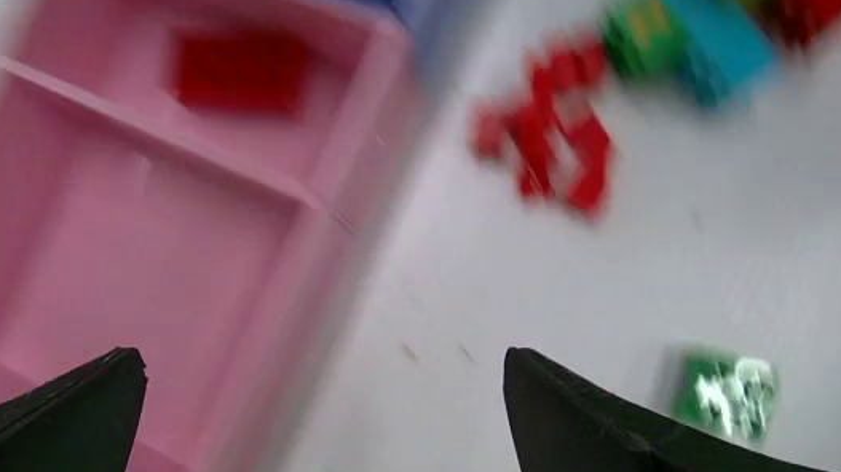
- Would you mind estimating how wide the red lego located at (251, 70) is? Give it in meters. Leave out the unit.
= 0.038
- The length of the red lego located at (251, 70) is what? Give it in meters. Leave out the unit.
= 0.068
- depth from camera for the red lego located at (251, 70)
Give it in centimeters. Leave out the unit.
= 30.4
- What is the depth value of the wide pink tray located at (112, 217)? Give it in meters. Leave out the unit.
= 0.336
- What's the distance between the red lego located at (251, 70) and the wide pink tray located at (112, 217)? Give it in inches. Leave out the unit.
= 4.3
